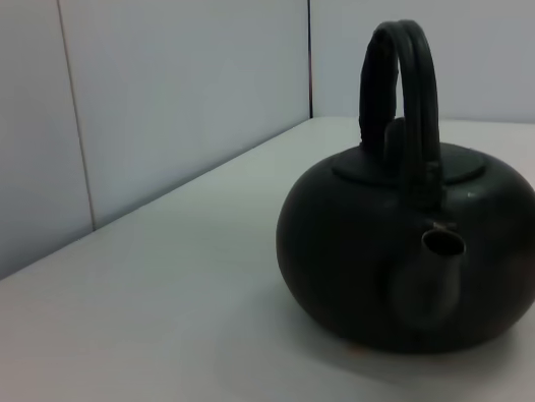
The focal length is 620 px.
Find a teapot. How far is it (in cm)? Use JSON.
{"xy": [405, 240], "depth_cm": 27.0}
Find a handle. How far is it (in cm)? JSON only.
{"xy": [400, 40], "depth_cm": 28.0}
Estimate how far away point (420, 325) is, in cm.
26.8
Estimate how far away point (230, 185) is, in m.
0.593
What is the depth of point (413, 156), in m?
0.272
